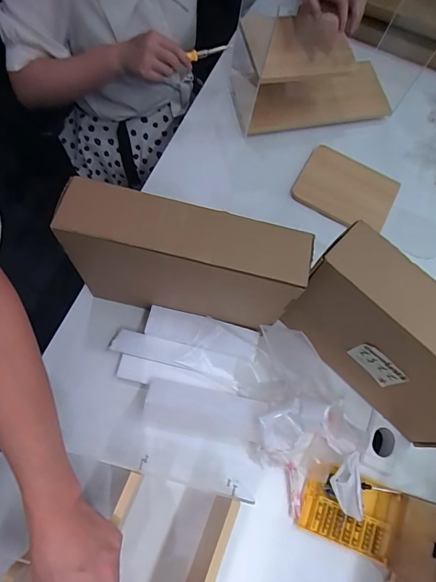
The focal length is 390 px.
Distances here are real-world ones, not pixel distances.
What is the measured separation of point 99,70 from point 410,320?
689 millimetres

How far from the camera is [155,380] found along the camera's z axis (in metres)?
0.67

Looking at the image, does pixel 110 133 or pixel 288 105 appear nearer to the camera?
pixel 288 105

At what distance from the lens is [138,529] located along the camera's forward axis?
616 millimetres

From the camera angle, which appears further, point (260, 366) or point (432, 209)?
point (432, 209)

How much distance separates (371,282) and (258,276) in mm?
133

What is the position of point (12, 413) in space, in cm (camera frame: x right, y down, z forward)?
(-20.0, 12.0, 38.0)

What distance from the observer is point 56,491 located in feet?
1.36

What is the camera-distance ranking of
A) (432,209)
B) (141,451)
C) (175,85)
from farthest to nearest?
(175,85)
(432,209)
(141,451)

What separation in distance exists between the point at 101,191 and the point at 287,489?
0.54 metres

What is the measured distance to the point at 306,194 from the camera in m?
0.80

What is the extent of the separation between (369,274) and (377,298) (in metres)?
0.03

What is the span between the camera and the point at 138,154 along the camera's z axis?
1103 mm

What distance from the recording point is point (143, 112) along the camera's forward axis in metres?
1.02

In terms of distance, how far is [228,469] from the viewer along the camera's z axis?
0.66 metres

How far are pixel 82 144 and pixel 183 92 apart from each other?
0.32m

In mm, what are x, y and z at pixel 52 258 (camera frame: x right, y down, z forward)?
(-588, -115, 1387)

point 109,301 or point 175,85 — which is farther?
point 175,85

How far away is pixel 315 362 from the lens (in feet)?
2.15

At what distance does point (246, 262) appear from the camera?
0.47 meters

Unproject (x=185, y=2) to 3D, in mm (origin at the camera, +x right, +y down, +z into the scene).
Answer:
(-71, -625, 843)

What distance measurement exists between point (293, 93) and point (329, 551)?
32.99 inches

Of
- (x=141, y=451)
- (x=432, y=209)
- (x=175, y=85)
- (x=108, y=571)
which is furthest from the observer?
(x=175, y=85)
